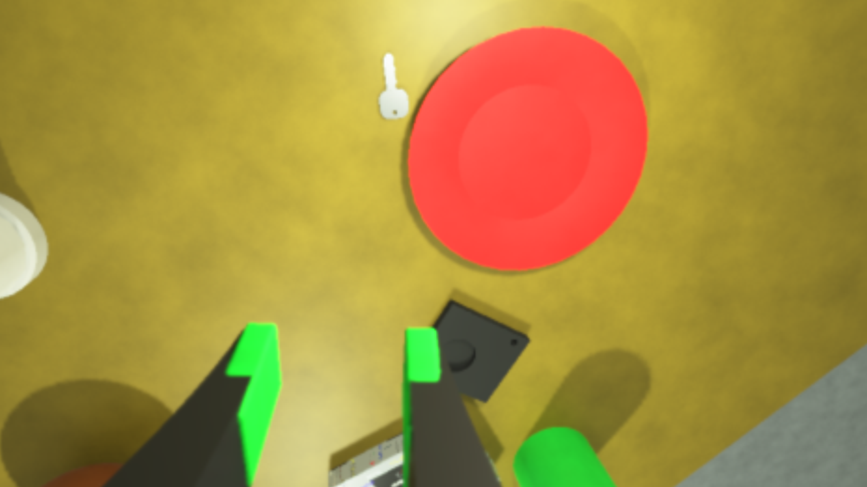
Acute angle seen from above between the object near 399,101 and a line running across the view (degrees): 85
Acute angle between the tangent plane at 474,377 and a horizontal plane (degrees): 1
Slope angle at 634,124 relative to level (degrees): 11
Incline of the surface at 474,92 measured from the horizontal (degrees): 17
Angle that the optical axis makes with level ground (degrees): 65
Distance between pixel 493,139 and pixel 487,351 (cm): 21.1
